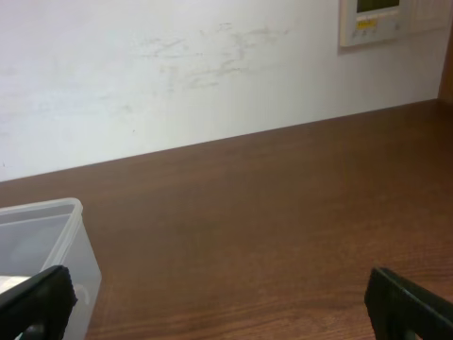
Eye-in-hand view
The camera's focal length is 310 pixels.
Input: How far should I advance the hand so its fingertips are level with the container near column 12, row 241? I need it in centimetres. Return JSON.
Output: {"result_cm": 17.9}
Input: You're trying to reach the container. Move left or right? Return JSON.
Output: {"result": "left"}
